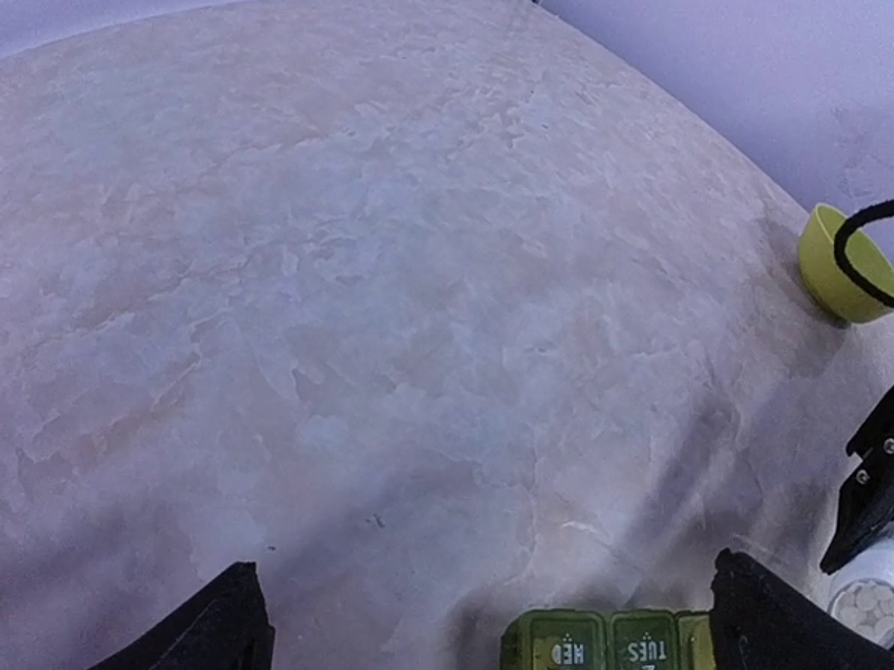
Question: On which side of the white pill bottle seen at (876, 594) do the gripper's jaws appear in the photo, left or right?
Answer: left

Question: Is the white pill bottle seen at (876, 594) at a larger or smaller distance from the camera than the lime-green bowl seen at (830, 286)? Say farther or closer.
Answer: closer

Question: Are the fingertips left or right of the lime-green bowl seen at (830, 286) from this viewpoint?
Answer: left

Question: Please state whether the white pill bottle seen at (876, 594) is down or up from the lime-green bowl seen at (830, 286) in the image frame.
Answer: down

